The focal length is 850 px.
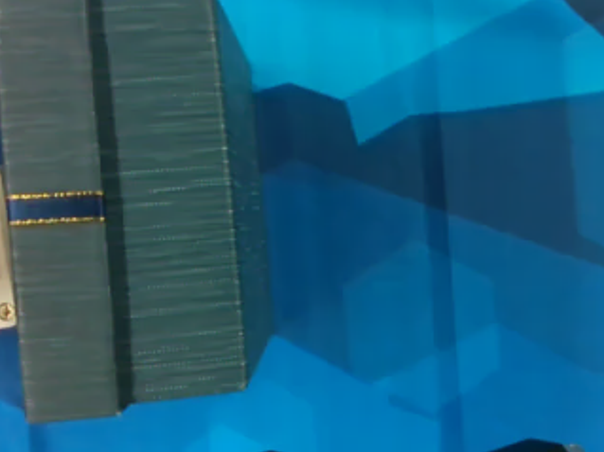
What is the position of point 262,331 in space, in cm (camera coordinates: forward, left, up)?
(38.0, 1.7, -4.7)

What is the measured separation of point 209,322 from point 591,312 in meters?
0.221

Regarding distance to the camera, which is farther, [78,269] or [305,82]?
[305,82]

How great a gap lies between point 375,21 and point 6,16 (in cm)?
19.5

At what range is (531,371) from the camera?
0.431m

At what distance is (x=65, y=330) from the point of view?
298mm

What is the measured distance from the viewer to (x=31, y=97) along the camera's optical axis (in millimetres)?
297

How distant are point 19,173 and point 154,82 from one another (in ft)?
0.174

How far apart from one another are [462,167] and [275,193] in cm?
9.7

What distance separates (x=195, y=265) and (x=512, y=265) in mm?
194

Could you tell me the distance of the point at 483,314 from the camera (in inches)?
17.04

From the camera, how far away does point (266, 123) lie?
0.443m

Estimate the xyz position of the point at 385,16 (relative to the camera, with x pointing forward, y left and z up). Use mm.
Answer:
(435, -42, 107)

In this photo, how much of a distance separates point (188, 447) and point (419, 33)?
0.243 metres

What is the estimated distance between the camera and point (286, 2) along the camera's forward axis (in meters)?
0.440

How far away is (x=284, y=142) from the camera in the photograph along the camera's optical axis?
442 mm

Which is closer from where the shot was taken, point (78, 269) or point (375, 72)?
point (78, 269)

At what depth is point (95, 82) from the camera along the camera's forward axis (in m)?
0.300

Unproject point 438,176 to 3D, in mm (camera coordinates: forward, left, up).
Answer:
(434, -70, 25)

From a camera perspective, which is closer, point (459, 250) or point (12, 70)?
point (12, 70)

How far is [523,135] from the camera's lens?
42.9 cm
